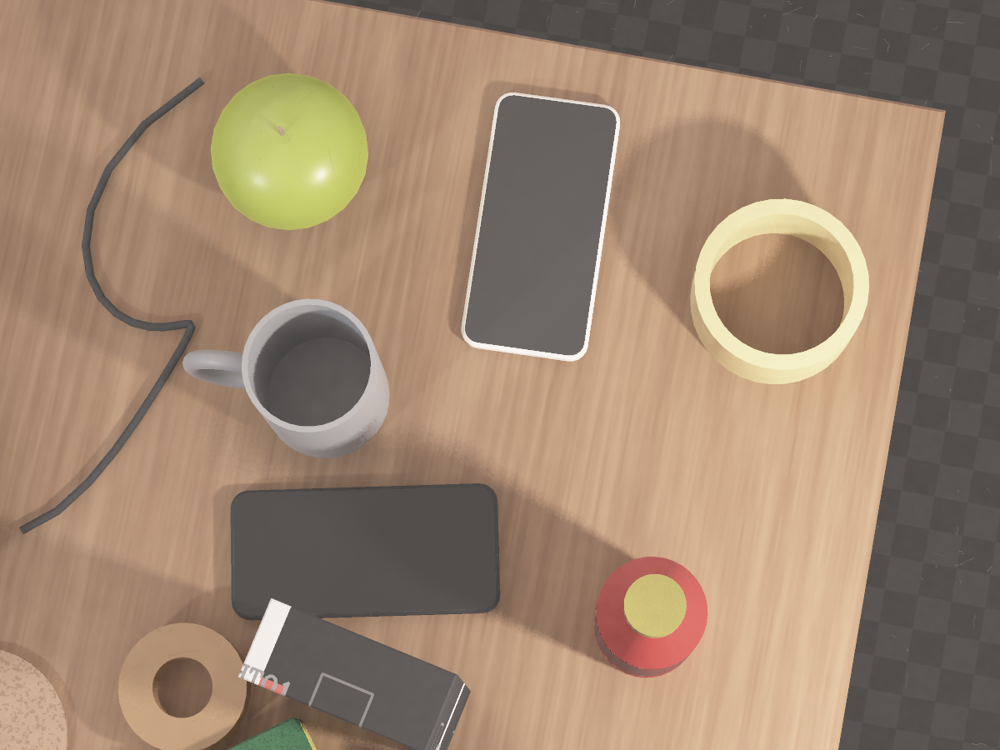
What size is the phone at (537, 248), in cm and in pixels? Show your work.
Actual span ≈ 14.5 cm
Edge pixels: (522, 354), (559, 98)
Span in the image = √((559 − 522)² + (354 − 98)²) = 259 px
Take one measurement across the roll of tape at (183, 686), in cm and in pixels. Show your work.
Actual span ≈ 7.0 cm
Edge pixels: (118, 686), (250, 686)
Span in the image = 250 − 118 = 132 px
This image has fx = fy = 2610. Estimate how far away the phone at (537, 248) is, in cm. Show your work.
Distance from the camera = focal length × actual span / span in the image = 2610 × 14.5 / 259 = 146.1 cm
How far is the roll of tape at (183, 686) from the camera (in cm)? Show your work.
Distance from the camera = focal length × actual span / span in the image = 2610 × 7.0 / 132 = 138.4 cm
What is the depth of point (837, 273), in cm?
142.4
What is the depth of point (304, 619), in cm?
122.2
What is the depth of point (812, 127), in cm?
143.8
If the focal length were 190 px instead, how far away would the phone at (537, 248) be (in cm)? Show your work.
Distance from the camera = focal length × actual span / span in the image = 190 × 14.5 / 259 = 10.6 cm
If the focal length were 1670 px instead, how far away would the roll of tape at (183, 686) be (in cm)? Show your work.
Distance from the camera = focal length × actual span / span in the image = 1670 × 7.0 / 132 = 88.6 cm
